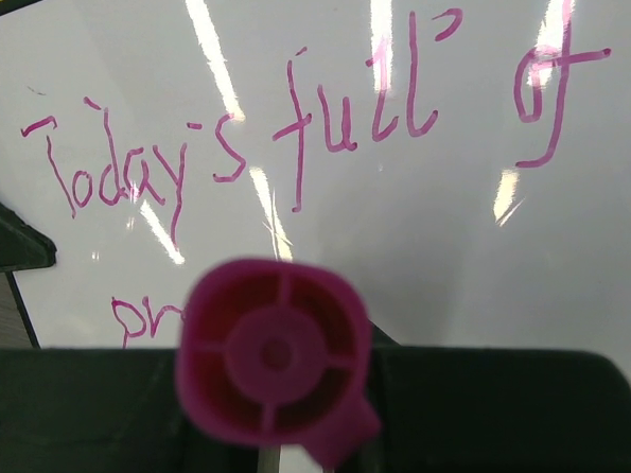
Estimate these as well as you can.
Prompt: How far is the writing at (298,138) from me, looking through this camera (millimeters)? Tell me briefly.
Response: Measured from the camera, the writing at (298,138) is 168 mm away.

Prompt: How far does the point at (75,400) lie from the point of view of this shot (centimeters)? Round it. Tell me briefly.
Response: The z-distance from the camera to the point at (75,400) is 3 cm.

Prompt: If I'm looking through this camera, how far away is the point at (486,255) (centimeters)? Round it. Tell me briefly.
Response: The point at (486,255) lies at roughly 16 cm from the camera.

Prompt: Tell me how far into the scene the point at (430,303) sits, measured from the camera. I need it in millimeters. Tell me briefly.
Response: The range from the camera to the point at (430,303) is 168 mm.

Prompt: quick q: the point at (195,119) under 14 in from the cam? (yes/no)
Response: Yes.

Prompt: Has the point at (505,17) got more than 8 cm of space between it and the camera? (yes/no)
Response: Yes.

